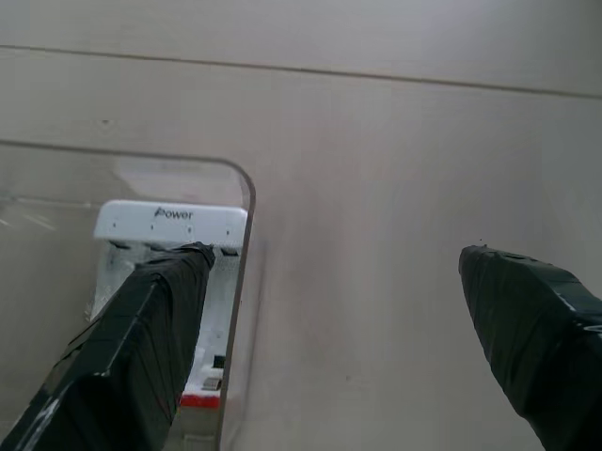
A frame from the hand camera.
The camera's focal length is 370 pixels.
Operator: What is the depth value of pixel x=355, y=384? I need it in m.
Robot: around 0.165 metres
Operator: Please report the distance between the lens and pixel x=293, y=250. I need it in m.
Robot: around 0.185 metres
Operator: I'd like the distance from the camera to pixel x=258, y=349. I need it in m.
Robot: around 0.170 metres
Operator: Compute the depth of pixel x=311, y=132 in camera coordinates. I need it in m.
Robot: around 0.206 metres
